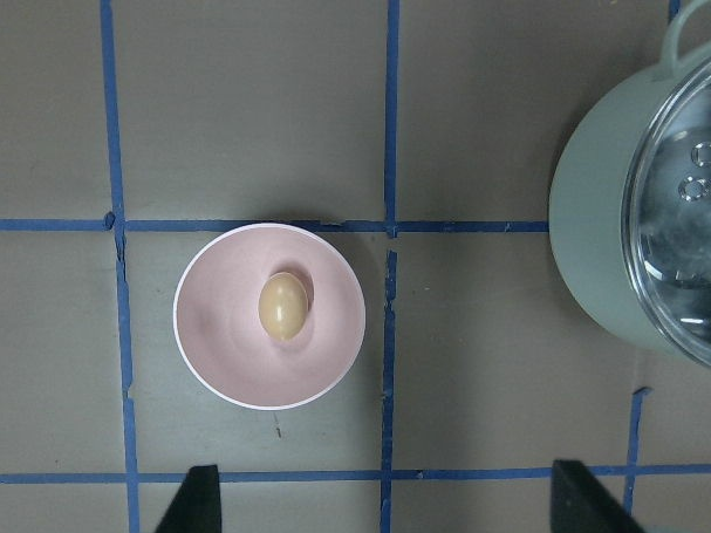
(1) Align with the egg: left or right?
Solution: left
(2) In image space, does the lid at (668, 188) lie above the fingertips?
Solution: yes
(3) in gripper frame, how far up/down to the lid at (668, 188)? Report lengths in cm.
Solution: 10.3 up
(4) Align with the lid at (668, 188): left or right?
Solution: right
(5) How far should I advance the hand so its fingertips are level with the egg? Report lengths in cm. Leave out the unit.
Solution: 29.6
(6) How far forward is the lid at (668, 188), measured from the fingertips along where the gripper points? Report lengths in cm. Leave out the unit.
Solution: 29.8
